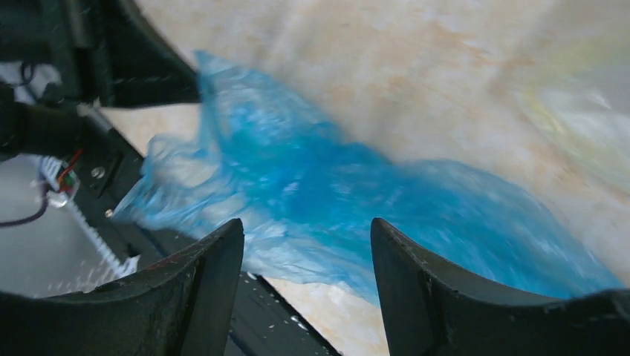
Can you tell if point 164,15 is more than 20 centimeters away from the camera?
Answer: yes
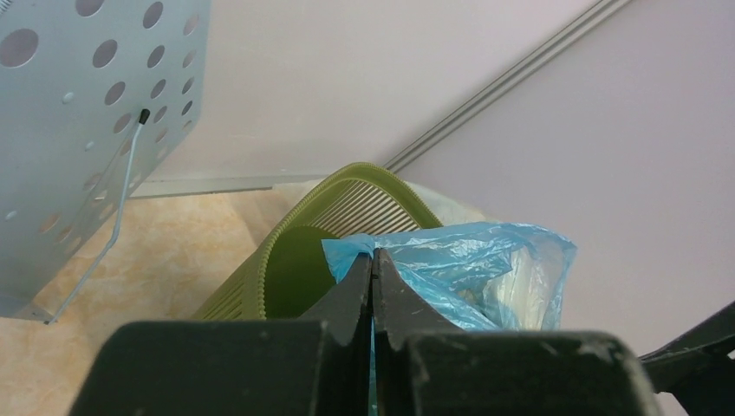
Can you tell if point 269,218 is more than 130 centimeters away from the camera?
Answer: no
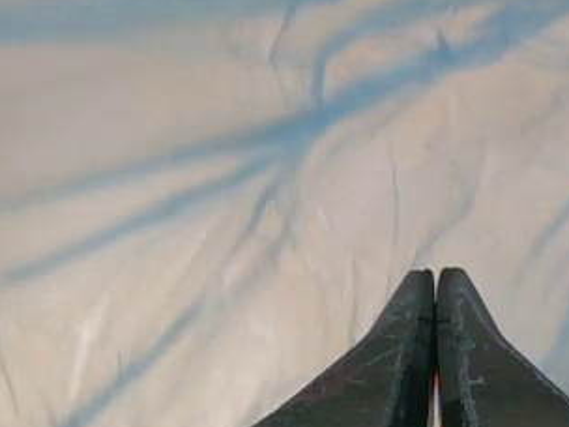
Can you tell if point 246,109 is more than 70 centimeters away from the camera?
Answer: no
